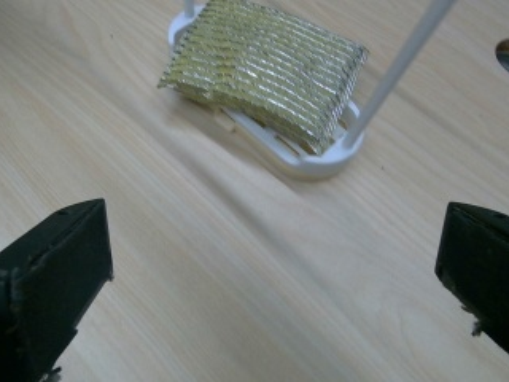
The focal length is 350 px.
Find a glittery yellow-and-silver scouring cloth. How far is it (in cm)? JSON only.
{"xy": [261, 64], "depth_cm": 23.0}
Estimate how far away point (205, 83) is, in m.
0.23
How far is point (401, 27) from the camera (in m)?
0.31
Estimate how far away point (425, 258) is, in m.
0.23
